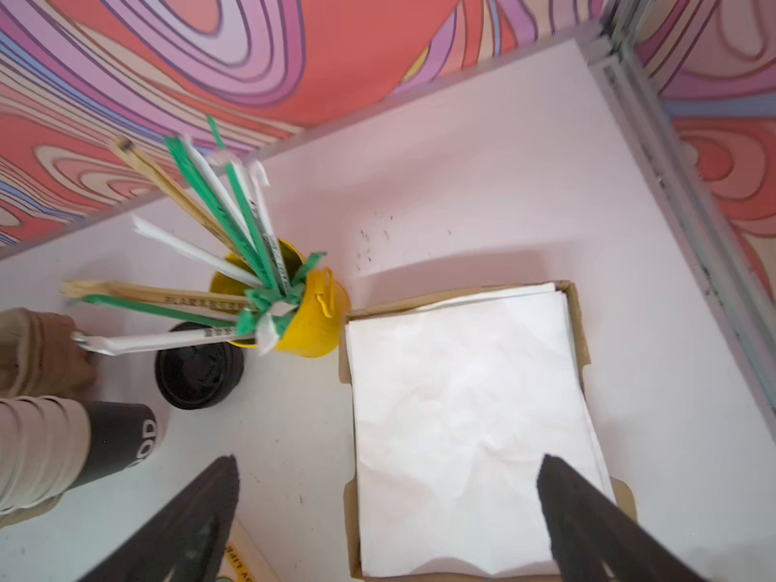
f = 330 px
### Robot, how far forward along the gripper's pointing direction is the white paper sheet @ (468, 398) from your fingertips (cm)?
Looks like 16.0 centimeters.

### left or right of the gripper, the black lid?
Easy: left.

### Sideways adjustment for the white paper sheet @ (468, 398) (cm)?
From here, 7.2 centimeters to the right.

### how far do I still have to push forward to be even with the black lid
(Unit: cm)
It's 23.6 centimeters.

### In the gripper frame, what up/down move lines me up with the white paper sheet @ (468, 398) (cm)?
Move the gripper 12.5 centimeters down.

